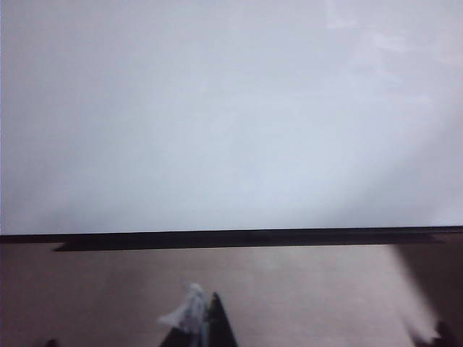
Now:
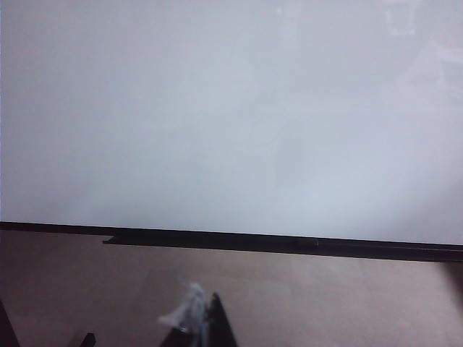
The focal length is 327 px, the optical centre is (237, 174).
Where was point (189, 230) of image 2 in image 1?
[143, 232]
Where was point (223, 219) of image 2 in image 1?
[177, 218]
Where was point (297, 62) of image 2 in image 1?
[240, 61]
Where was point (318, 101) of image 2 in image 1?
[263, 98]
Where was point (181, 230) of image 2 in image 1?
[136, 232]
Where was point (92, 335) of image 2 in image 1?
[54, 341]
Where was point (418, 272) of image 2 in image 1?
[370, 251]
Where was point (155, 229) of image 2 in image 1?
[108, 233]
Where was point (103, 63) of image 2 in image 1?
[37, 65]
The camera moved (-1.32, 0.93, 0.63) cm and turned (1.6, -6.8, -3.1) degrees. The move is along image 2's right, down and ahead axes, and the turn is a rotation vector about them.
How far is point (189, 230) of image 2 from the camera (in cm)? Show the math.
Same point in image 1: (143, 232)
Lens distortion: small
With the camera's turn undone = (143, 232) rotated by (-1.6, 6.8, 3.1) degrees = (180, 236)
Parallax in x = 180 - 189 = -9 px, too small to triangulate
Estimated depth ≈ 52.4 cm
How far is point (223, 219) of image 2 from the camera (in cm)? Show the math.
Same point in image 1: (177, 218)
Lens distortion: small
With the camera's turn undone = (177, 218) rotated by (-1.6, 6.8, 3.1) degrees = (214, 224)
Parallax in x = 214 - 223 = -9 px, too small to triangulate
Estimated depth ≈ 50.8 cm
